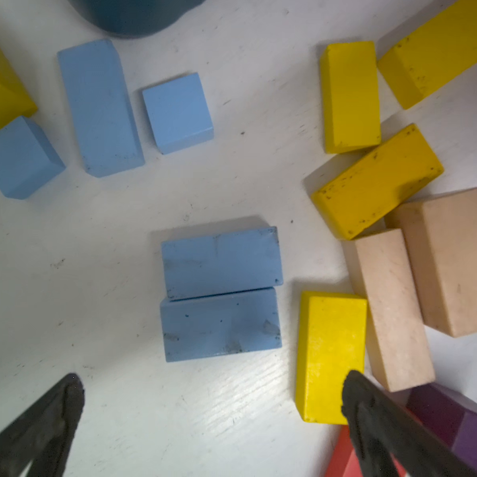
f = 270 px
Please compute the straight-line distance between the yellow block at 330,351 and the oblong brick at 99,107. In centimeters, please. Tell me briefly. It comes to 16.5 centimetres.
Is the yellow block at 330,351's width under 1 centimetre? No.
